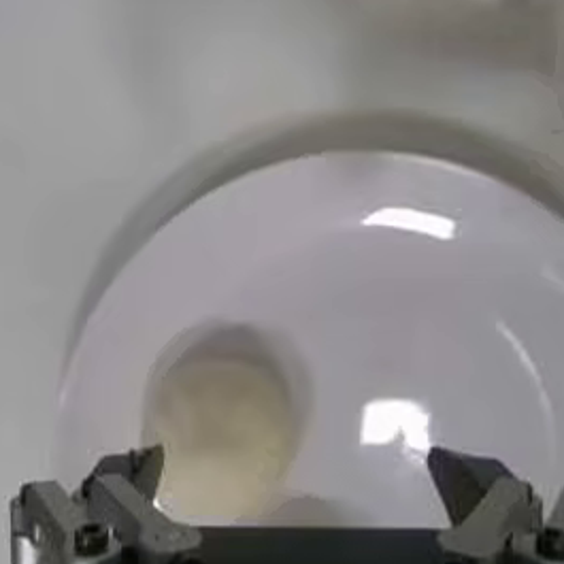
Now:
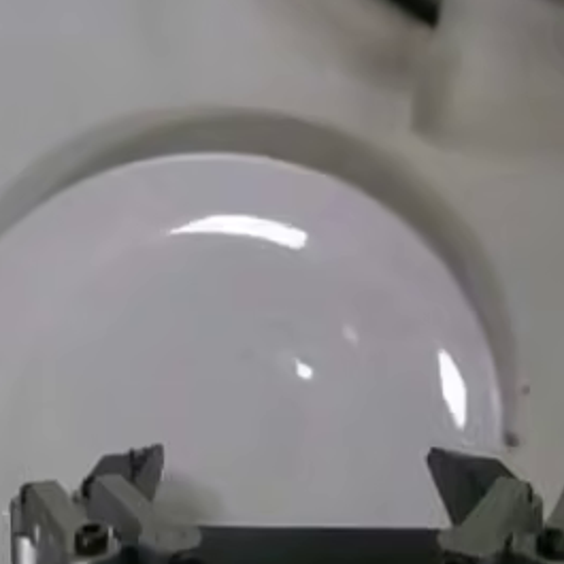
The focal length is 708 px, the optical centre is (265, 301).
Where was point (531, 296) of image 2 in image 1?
out of view
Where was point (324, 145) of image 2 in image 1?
[439, 137]
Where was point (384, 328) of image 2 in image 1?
[529, 317]
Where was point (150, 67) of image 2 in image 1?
[254, 84]
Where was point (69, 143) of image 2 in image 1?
[183, 170]
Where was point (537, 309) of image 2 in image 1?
out of view
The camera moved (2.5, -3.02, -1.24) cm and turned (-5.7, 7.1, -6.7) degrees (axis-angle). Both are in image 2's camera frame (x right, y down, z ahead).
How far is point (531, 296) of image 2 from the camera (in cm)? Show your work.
Match in image 1: out of view, so can't triangulate
Depth: about 39.8 cm
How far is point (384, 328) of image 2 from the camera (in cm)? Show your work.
Match in image 1: (529, 317)
Lens distortion: small
With the camera's turn undone = (529, 317) rotated by (5.7, -7.1, 6.7) degrees = (434, 272)
Disparity in y = 272 - 328 = -56 px
Pixels from centre = 272 - 301 = -29 px
Depth = (focal length * move down - pixels from centre * move ahead) / disparity = (708 * (-3.02) - (-29) * (-1.24)) / (-56) = (-2138.16 - 35.96) / (-56) = -2174.12 / (-56) = 38.8 cm
